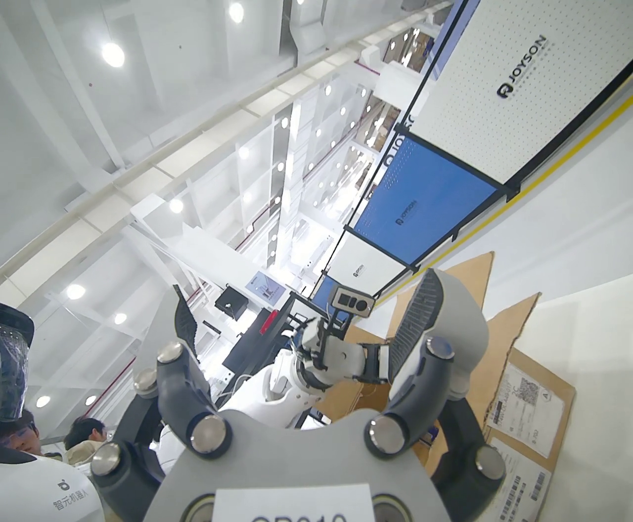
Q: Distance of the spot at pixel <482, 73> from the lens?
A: About 1.52 m
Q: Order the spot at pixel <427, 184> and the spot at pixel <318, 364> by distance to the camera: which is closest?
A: The spot at pixel <318, 364>
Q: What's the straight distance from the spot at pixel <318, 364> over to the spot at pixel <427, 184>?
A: About 2.51 m
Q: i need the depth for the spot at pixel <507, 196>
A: About 2.02 m
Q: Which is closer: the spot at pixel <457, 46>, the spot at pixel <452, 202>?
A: The spot at pixel <457, 46>
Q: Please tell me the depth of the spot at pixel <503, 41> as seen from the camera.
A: About 1.34 m
